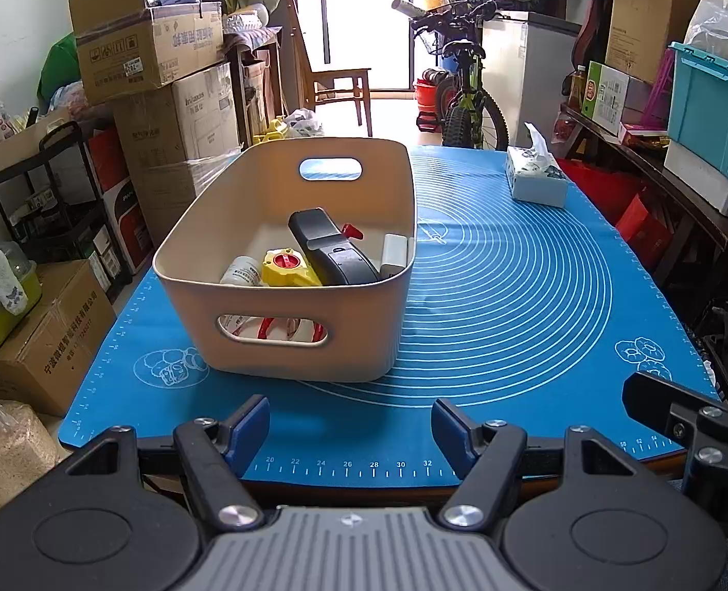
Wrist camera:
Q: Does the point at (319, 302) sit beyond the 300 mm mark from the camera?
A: no
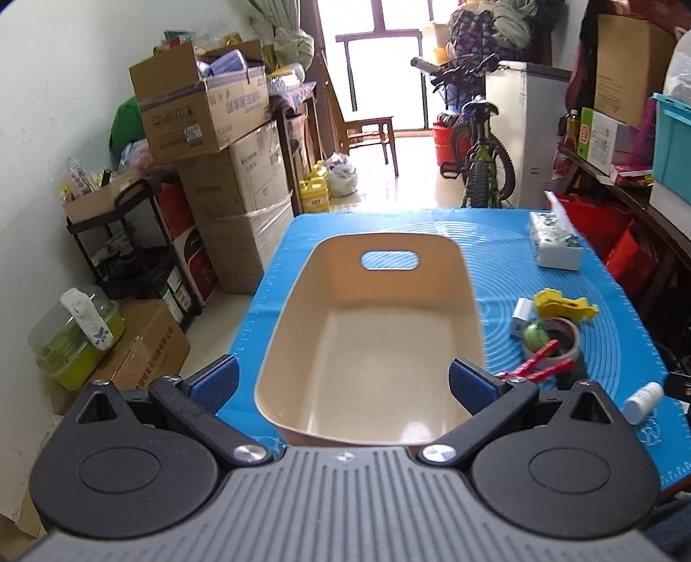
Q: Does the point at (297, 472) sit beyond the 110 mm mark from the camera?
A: no
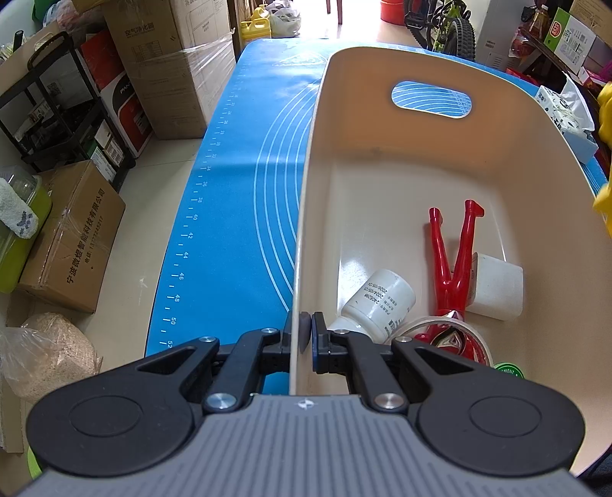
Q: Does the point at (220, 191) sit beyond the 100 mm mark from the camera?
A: yes
